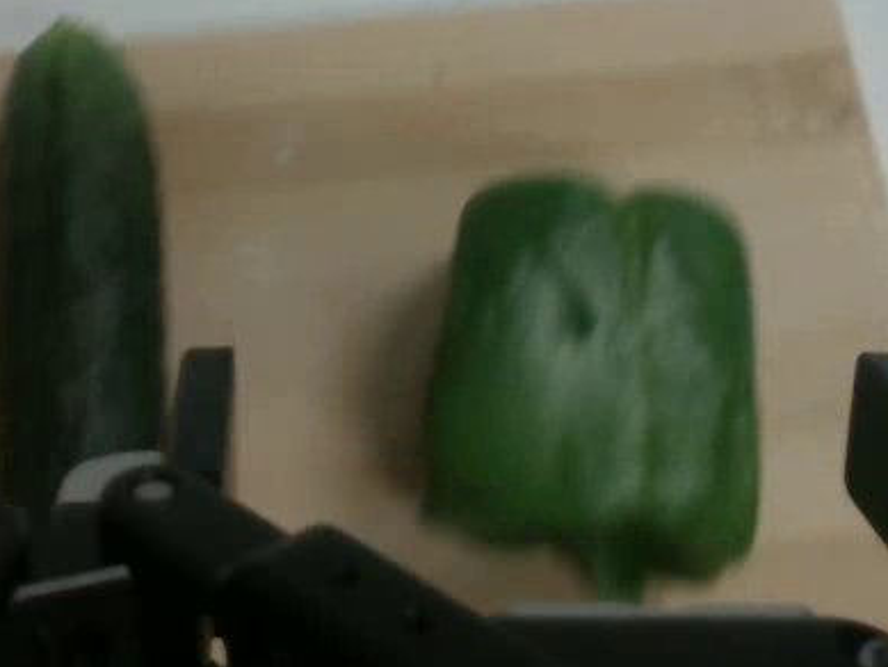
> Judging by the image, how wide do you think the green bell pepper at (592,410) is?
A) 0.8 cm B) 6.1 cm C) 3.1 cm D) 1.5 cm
B)
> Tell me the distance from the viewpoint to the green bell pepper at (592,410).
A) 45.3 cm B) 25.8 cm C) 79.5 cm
B)
